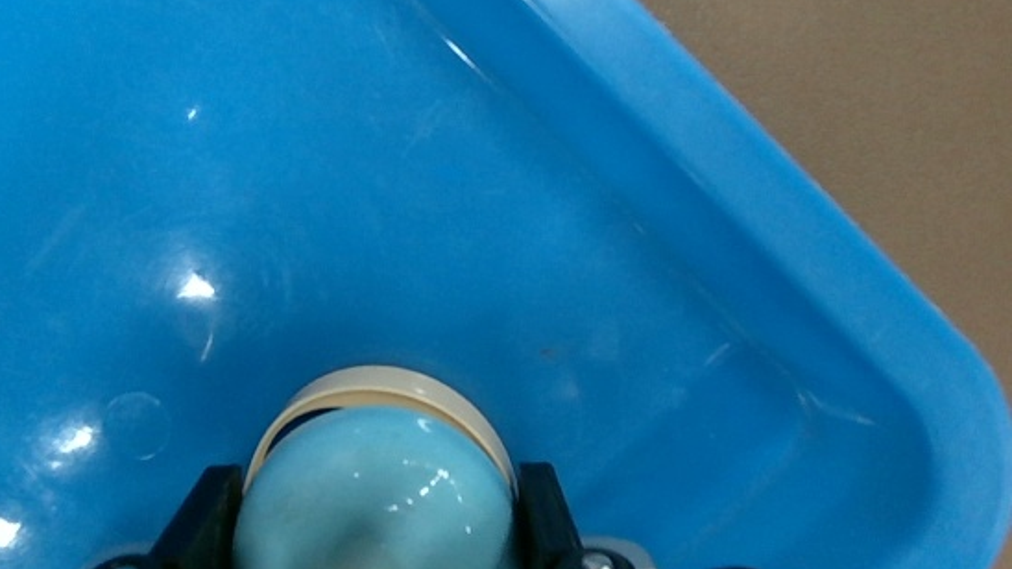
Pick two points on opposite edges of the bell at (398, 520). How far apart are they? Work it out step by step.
Physical span: about 5.2 cm
Edge pixels: (237, 520), (514, 520)
Span in the image = 514 - 237 = 277 px
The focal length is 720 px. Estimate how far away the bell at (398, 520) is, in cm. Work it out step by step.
Depth = focal length * physical span / span in the image = 720 * 5.2 / 277 = 13.5 cm
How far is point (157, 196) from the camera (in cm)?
16.0
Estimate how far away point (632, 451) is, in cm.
16.0
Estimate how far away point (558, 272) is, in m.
0.157
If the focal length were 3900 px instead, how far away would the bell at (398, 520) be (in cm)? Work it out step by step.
Depth = focal length * physical span / span in the image = 3900 * 5.2 / 277 = 73.2 cm
